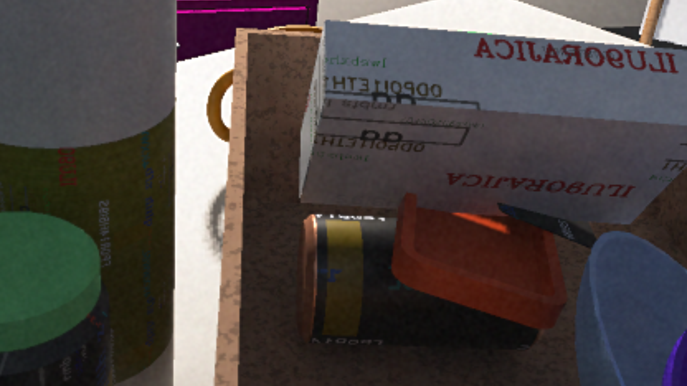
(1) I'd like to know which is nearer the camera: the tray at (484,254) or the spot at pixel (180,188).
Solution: the tray at (484,254)
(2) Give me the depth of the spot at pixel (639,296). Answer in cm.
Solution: 40.3 centimeters
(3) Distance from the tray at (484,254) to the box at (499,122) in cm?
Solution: 7.1 centimeters
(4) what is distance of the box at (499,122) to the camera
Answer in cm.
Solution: 36.4 centimeters
